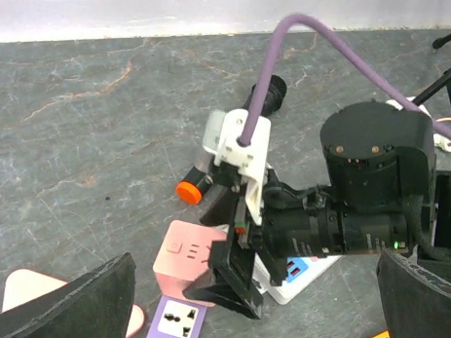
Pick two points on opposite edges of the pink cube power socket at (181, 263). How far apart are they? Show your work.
Real span ~ 7.5 cm
Edges: (166, 294), (200, 226)
Apparent span = sqrt((200 - 166)**2 + (294 - 226)**2) = 76 px
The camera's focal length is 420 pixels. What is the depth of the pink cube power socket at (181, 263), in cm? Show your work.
Depth = focal length * real span / apparent span = 420 * 7.5 / 76 = 41.4 cm
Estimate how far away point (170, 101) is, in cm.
61.5
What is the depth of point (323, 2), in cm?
75.1
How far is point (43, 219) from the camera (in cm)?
48.7
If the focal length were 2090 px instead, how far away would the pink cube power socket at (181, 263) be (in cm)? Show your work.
Depth = focal length * real span / apparent span = 2090 * 7.5 / 76 = 206.2 cm
